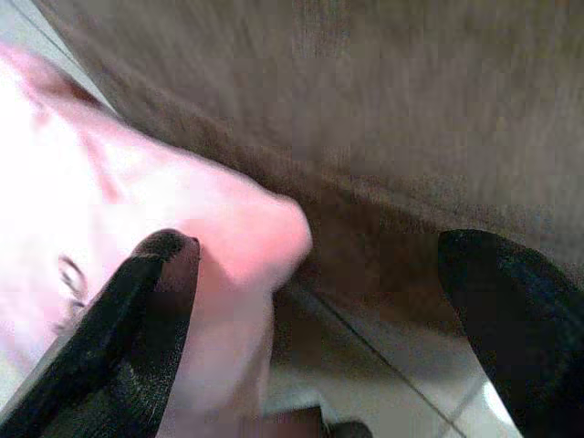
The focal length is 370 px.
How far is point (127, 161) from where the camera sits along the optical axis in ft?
0.457

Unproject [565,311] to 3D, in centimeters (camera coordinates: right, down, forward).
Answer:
(4.6, 1.6, 6.3)

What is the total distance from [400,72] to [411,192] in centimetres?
3.5

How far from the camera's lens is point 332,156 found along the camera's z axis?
0.401ft

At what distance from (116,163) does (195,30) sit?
0.186ft

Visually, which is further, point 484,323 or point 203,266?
point 203,266

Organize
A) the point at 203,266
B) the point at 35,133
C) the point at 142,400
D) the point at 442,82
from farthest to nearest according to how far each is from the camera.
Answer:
the point at 35,133, the point at 203,266, the point at 442,82, the point at 142,400

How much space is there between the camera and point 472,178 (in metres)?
0.097

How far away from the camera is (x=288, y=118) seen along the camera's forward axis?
122mm

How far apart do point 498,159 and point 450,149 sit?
0.012 meters

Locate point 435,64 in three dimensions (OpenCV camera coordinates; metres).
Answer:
(0.033, -0.035, 0.086)

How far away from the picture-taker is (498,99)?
0.084 meters

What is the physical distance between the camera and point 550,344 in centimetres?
6.4

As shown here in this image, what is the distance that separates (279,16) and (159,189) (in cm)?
6.7

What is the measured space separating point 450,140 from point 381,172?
0.078 ft

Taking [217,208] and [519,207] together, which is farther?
[217,208]

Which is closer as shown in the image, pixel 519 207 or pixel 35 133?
pixel 519 207

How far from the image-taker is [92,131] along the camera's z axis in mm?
156

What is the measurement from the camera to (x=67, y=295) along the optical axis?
128 millimetres

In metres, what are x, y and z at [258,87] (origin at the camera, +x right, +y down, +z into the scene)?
(-0.011, -0.042, 0.121)

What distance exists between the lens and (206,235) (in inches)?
4.48

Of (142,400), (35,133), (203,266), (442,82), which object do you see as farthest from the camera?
(35,133)

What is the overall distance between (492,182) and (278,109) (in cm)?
6.8
